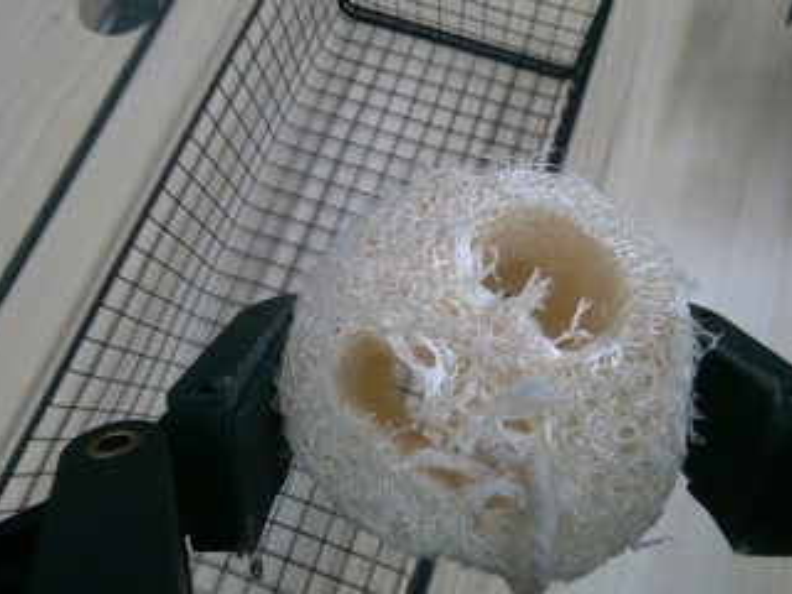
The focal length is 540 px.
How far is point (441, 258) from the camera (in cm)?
7.6
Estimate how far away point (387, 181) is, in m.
0.294
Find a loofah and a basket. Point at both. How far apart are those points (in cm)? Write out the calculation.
Loofah: pixel (488, 357), depth ≈ 7.2 cm
Basket: pixel (370, 92), depth ≈ 30.9 cm
Gap across the image ≈ 13.3 cm
Depth gap = 30.9 − 7.2 = 23.7 cm
Distance = √(gap across the image² + depth gap²) = √(13.3² + 23.7²) = 27.2 cm
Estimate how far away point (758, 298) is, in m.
0.276
